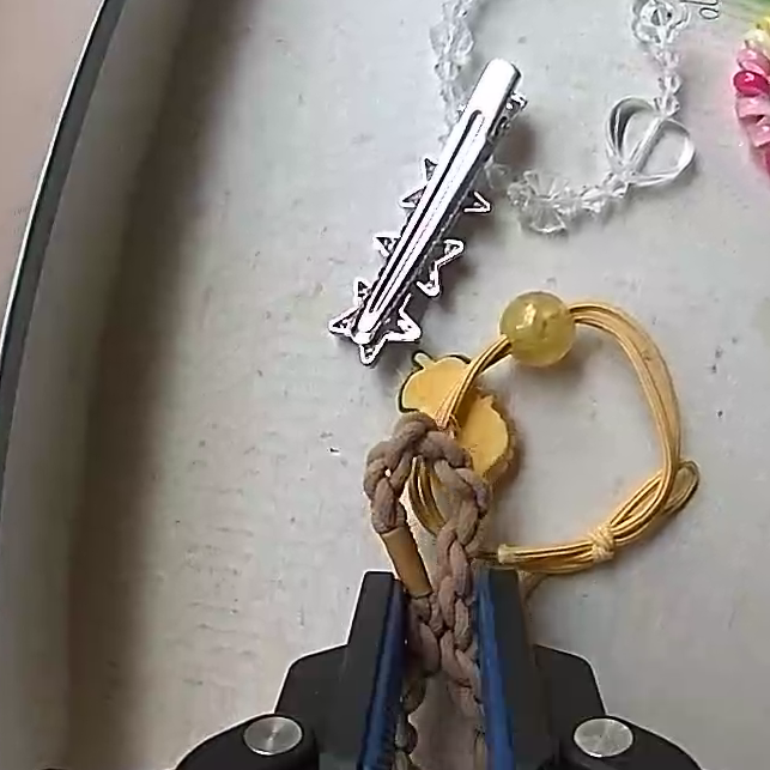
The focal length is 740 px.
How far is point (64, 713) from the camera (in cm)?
12.4
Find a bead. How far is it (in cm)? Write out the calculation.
Location: (540, 328)
Edge pixels: (520, 294), (556, 363)
Apparent span = √((556 - 520)² + (363 - 294)²) = 78 px
Actual span ≈ 1.4 cm
Distance from the camera = focal length · actual span / apparent span = 740 · 1.4 / 78 = 13.3 cm
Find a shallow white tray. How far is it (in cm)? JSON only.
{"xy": [174, 534], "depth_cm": 13.4}
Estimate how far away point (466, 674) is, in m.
0.117
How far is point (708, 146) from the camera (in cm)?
14.7
